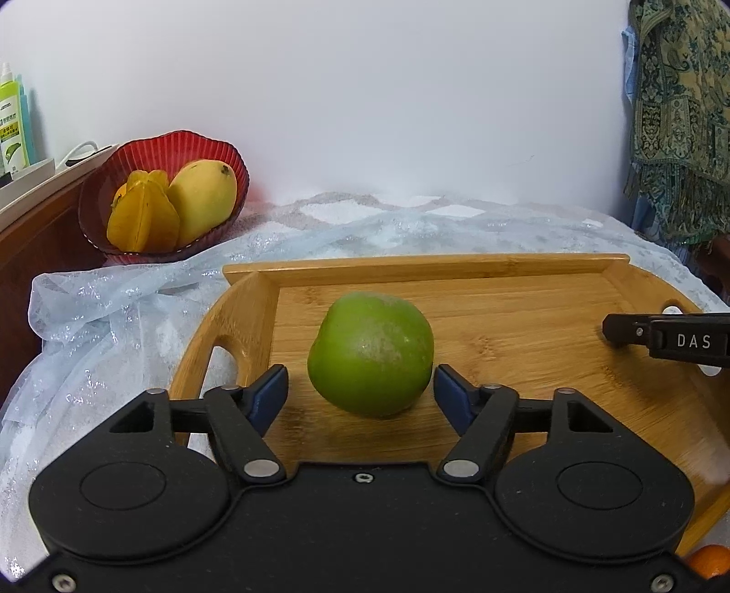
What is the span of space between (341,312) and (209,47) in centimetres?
47.9

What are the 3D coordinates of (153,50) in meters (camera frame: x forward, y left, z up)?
(0.348, 0.318, 0.360)

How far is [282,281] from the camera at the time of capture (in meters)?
0.248

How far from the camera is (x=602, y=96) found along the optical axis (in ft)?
1.471

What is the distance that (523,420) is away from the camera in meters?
0.091

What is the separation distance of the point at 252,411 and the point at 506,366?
0.150m

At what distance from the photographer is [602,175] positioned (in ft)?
1.775

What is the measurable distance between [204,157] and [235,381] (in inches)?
13.39

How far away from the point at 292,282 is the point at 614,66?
0.696 meters

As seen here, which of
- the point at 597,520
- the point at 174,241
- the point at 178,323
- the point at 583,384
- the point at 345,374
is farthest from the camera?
the point at 174,241

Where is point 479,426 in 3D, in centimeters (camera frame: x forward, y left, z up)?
(7.7, -2.9, -3.5)

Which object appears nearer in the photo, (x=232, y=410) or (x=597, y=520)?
(x=597, y=520)

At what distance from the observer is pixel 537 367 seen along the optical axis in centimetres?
18.6

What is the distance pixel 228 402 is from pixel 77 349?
21.2 cm

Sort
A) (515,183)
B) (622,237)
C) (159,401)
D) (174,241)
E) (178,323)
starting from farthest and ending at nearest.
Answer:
(515,183) > (622,237) > (174,241) > (178,323) > (159,401)

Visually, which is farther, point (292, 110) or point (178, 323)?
point (292, 110)

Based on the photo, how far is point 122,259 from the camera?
0.278 metres

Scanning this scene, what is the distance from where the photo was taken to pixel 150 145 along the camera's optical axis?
1.221 ft

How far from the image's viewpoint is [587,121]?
478mm

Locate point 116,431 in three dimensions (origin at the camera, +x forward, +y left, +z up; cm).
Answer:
(6.6, 6.5, -3.8)

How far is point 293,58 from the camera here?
1.314 ft

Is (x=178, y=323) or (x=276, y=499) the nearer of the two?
(x=276, y=499)

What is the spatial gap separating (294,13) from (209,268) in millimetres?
387
